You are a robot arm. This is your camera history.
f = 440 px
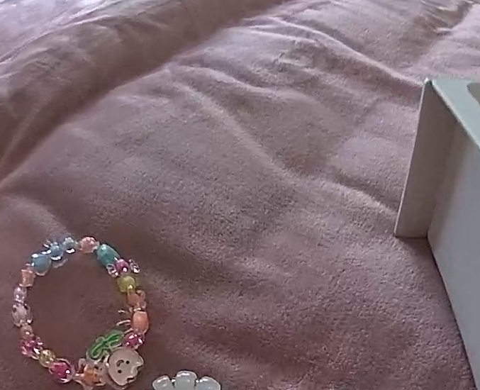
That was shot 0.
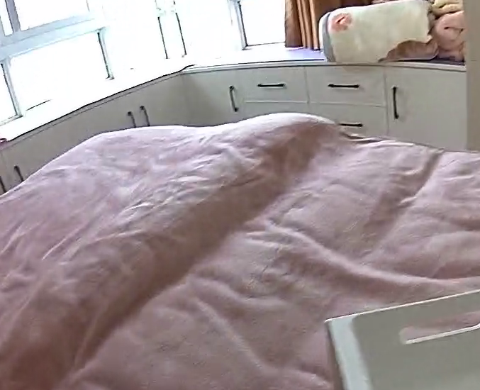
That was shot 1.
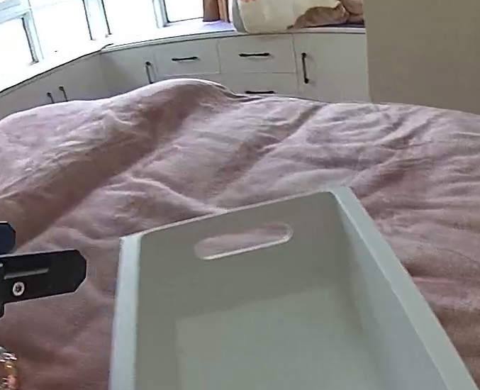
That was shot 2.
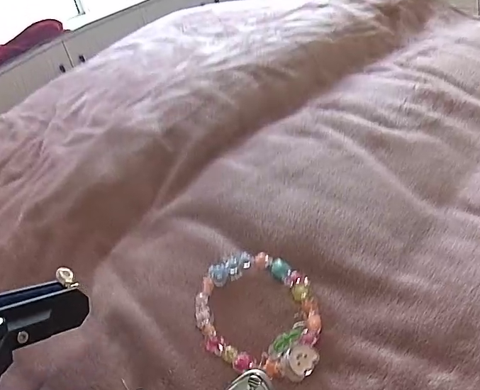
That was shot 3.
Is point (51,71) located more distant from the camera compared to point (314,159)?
Yes.
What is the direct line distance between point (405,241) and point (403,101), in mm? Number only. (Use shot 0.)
144
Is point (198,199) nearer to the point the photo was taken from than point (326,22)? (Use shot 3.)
Yes.
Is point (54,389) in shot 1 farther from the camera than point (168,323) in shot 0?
Yes.
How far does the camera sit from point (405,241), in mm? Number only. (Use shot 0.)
231
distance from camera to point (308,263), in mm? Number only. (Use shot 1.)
495
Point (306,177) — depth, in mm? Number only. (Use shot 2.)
573
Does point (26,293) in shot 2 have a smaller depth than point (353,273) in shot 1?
Yes.
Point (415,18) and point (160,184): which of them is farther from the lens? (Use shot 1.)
point (415,18)
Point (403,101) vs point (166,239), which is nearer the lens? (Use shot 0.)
point (166,239)
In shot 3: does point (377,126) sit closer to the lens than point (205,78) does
Yes.
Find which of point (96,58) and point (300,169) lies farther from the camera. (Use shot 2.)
point (96,58)
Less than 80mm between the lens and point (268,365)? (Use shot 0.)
No.
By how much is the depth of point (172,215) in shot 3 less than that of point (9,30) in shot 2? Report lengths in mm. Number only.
1979
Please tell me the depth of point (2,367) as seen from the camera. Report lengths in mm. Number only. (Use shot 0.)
170
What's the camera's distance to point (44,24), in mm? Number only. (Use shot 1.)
2185
